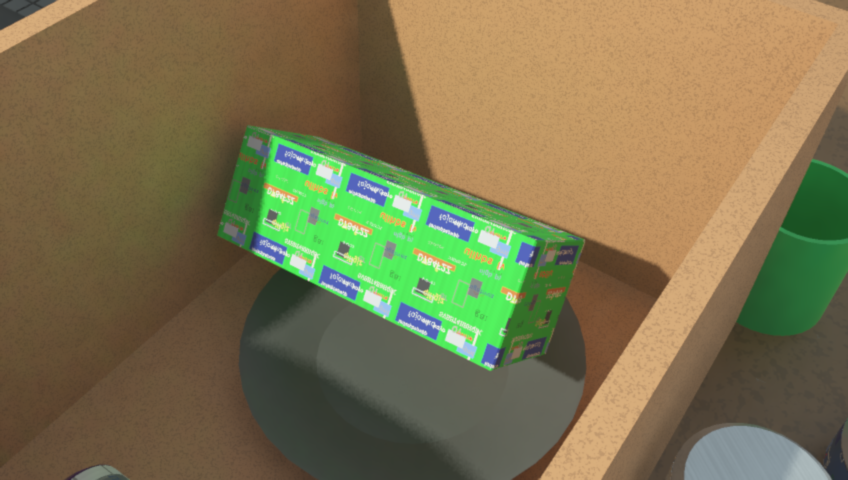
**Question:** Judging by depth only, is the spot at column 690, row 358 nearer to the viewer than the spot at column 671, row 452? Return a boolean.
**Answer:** True

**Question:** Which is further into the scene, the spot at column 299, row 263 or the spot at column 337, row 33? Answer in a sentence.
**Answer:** Seen from the camera, of the spot at column 299, row 263 and the spot at column 337, row 33 the further one is the spot at column 337, row 33.

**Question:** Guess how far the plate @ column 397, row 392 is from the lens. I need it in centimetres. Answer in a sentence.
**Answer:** From the viewpoint of this photo, the plate @ column 397, row 392 is 49.8 centimeters away.

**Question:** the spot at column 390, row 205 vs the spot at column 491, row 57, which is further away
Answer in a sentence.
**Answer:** In terms of distance to the camera, between the spot at column 390, row 205 and the spot at column 491, row 57 the larger belongs to the spot at column 491, row 57.

